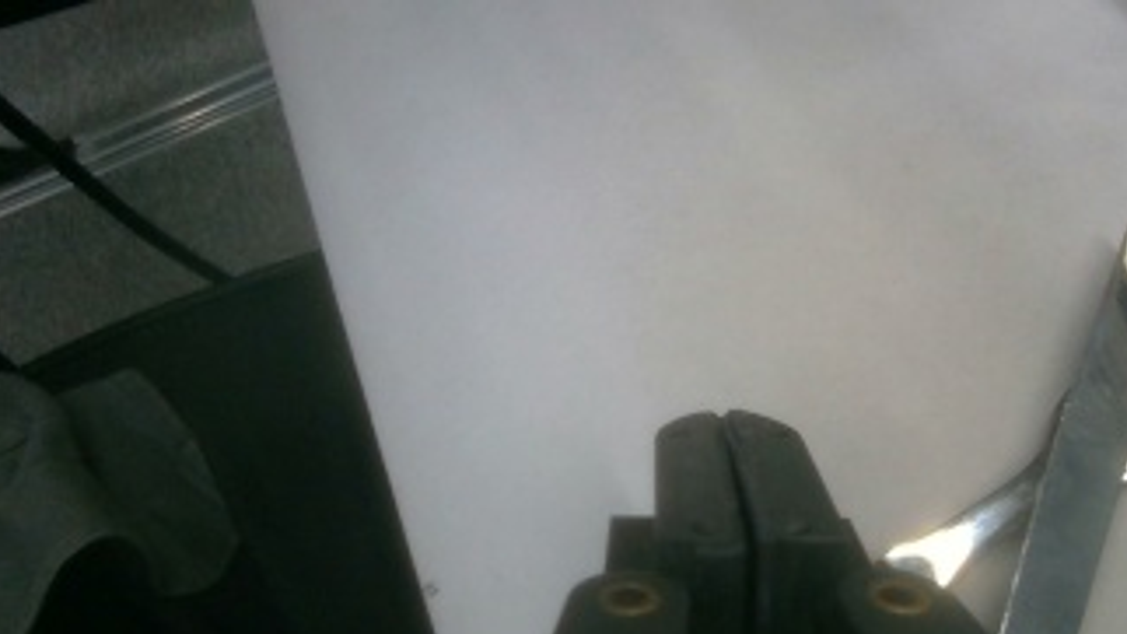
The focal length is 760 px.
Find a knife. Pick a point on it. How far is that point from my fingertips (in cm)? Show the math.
Where the fingertips would meet: at (713, 465), depth ≈ 11.2 cm
Knife: at (1090, 446), depth ≈ 14.9 cm
Ahead = object depth − fingertip depth = 14.9 − 11.2 = 3.7 cm
Right of the fingertips ≈ 7.7 cm
Down from the fingertips ≈ -0.1 cm
Total distance = √(ahead² + right² + down²) = √(3.7² + 7.7² + (-0.1)²) = 8.5 cm
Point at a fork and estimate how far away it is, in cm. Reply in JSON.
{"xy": [936, 555], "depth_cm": 14.9}
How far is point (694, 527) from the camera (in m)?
0.078
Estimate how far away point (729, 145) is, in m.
0.196
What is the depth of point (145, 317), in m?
0.348
